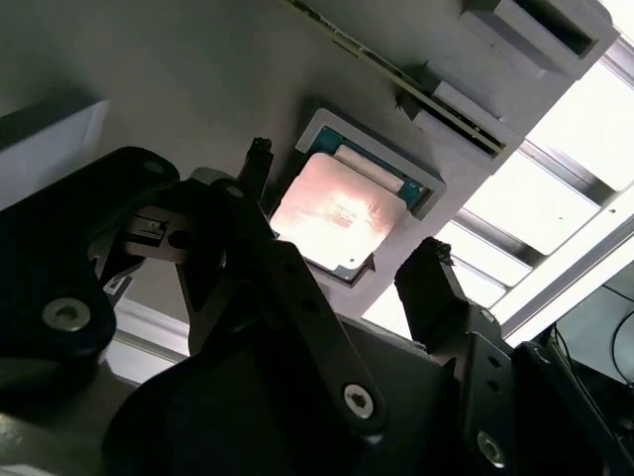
**Question:** If I'm looking through this camera, how far away is the cpu @ (336, 214) in centimetres? Reply in plain English.
**Answer:** The cpu @ (336, 214) sits 15.3 centimetres from the camera.

**Question:** What's the z-distance of the point at (467, 172) from the camera in centimetres? Reply in plain English.
**Answer:** The camera sees the point at (467, 172) at a depth of 15.7 centimetres.

**Question:** From the camera's viewpoint, is the point at (602, 396) closer in than the point at (581, 116)? Yes or no?
**Answer:** no

